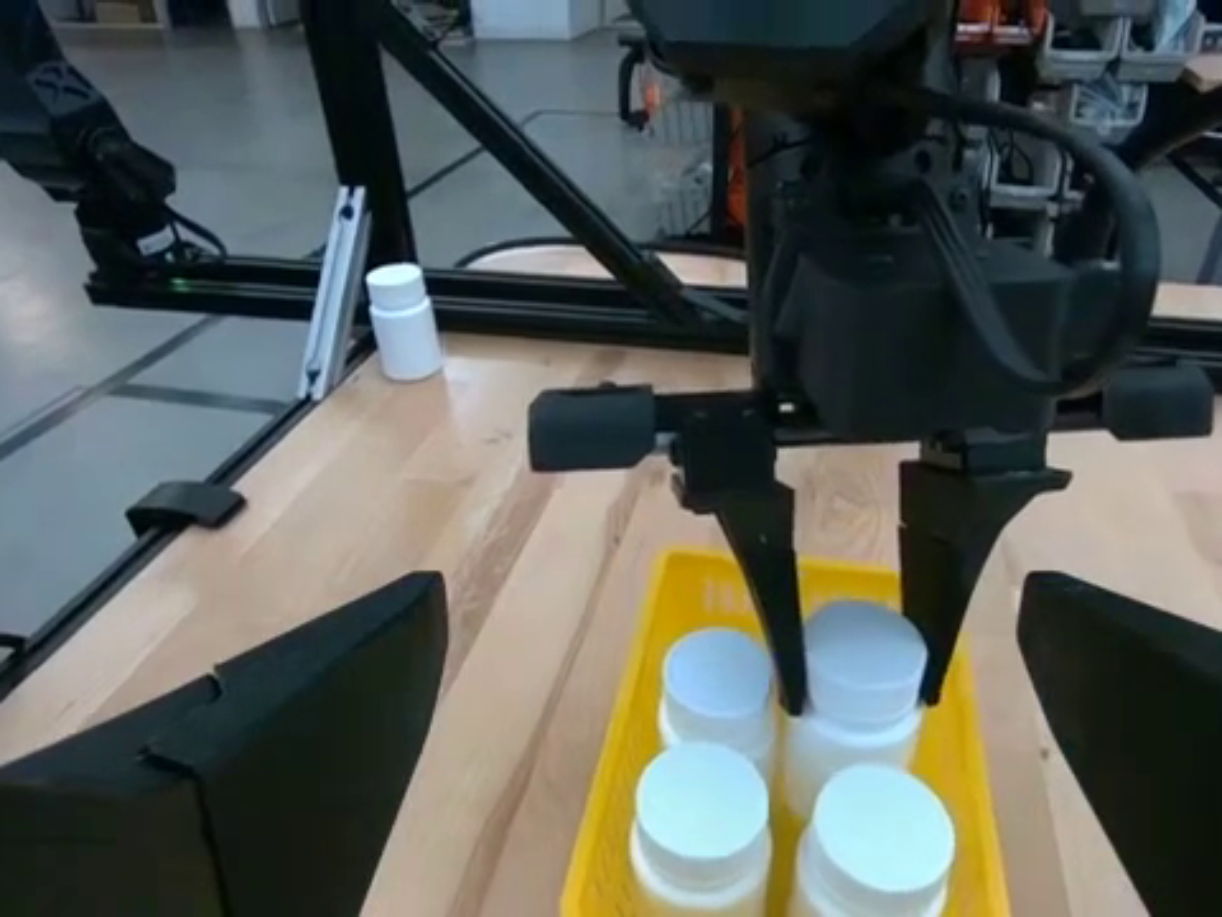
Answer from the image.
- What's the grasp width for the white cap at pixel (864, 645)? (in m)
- Maybe 0.032 m.
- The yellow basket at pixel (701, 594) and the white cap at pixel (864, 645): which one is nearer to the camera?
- the white cap
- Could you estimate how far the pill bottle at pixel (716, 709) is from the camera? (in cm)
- It's 24.3 cm away.
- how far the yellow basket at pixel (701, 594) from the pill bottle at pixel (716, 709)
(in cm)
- Looks like 8.2 cm.
